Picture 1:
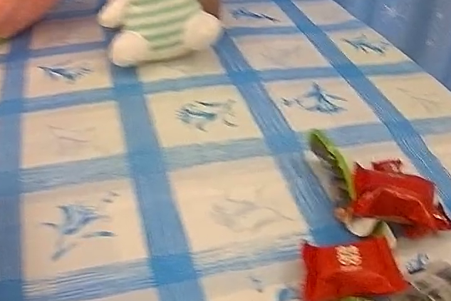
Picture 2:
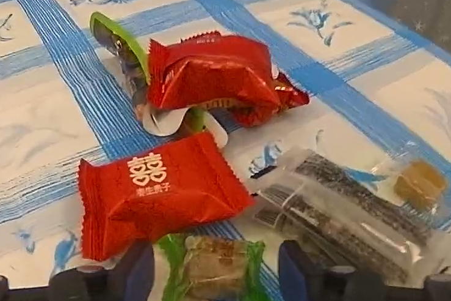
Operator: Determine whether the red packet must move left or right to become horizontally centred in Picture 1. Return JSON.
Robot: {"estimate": "left"}
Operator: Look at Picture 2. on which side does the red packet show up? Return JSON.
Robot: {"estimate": "left"}
